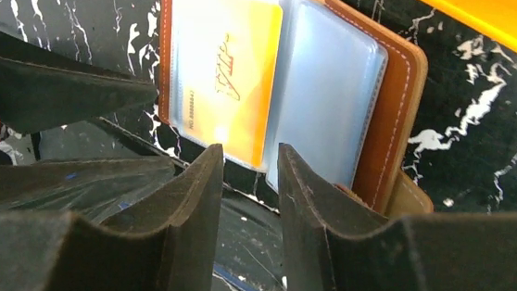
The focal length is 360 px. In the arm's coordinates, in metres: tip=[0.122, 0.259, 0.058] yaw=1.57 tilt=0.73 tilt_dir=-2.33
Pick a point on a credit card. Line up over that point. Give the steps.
Credit card: at (230, 78)
Spot straight below the gripper: (282, 128)
Gap right in the image ~ -0.031 m
Gap up in the image ~ 0.019 m
Image right, in the arm's axes = (cos(yaw), sin(yaw)) = (cos(1.57), sin(1.57)) = (0.001, 1.000)
Image up, in the arm's axes = (-sin(yaw), cos(yaw)) = (-1.000, 0.001)
Move = gap right * image right + gap up * image up = -0.031 * (0.001, 1.000) + 0.019 * (-1.000, 0.001) = (-0.019, -0.031) m
Target = tip + move = (0.122, 0.259) + (-0.019, -0.031) = (0.103, 0.228) m
Distance to move = sqrt((-0.019)**2 + (-0.031)**2) = 0.036 m
Already lined up (within 0.02 m)? 0.036 >= 0.02, so no
